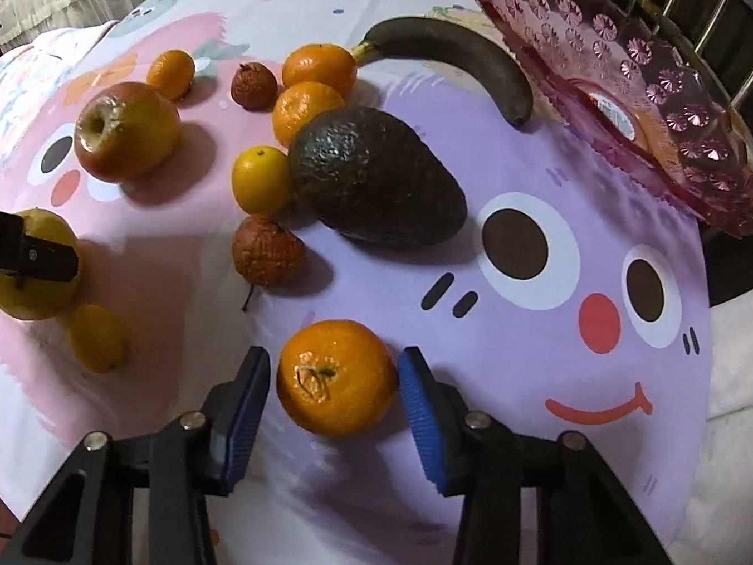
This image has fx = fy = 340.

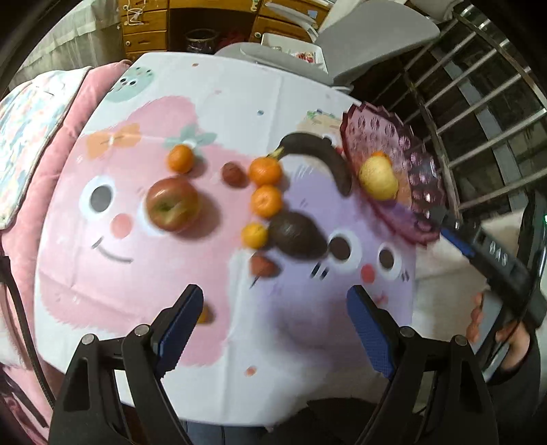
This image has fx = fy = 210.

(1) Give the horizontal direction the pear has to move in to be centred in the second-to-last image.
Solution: right
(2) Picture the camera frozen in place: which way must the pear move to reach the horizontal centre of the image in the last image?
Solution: left
